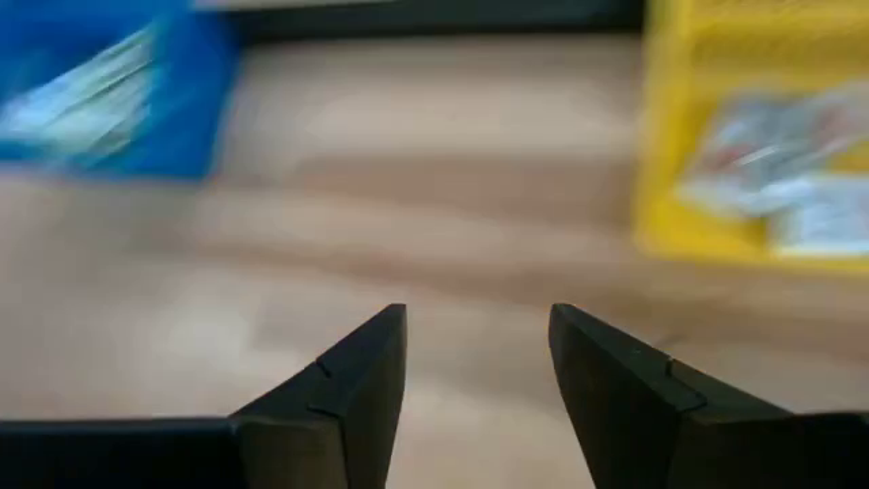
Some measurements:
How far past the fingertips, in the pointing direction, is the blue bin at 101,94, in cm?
17.8cm or so.

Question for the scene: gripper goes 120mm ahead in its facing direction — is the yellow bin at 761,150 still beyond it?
Nope.

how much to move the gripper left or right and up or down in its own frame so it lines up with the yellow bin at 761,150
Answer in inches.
Go 5.0in to the right and 1.1in up.

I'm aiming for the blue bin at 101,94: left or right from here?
Left, as far as I can tell.

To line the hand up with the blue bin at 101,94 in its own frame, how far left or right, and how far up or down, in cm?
Move the gripper 21.4cm to the left and 4.9cm up.

